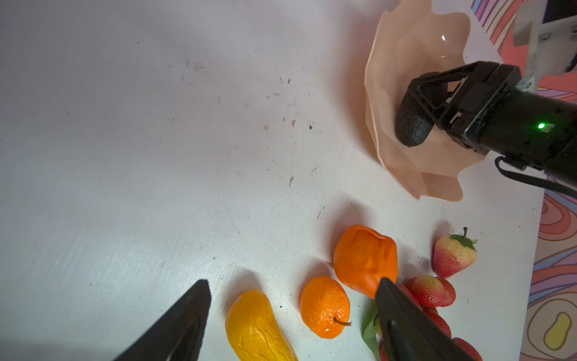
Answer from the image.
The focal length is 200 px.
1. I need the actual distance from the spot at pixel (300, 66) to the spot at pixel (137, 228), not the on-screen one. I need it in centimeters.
23.1 centimeters
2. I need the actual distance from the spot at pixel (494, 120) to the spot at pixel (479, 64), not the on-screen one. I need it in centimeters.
6.1 centimeters
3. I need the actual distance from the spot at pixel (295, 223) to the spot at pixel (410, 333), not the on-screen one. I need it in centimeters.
17.3 centimeters
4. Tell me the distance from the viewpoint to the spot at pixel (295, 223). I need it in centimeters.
24.1 centimeters
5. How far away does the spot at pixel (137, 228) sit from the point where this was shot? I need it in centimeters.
17.5 centimeters
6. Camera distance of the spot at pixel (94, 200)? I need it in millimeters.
163 millimeters
